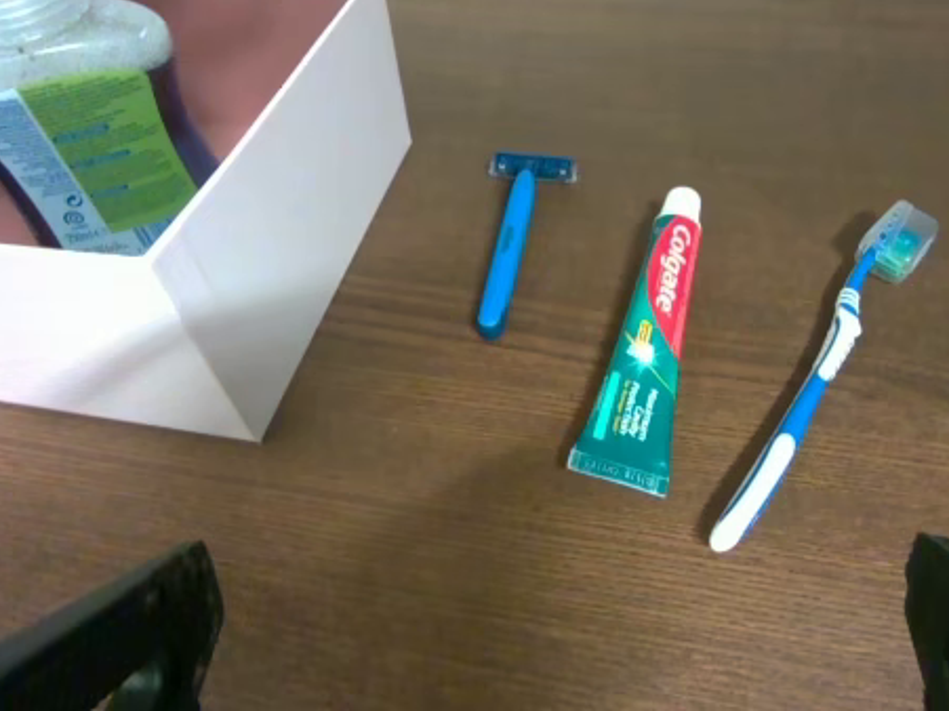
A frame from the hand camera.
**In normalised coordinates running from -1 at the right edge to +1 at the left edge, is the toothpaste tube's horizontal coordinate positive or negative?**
negative

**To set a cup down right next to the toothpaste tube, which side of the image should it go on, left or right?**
right

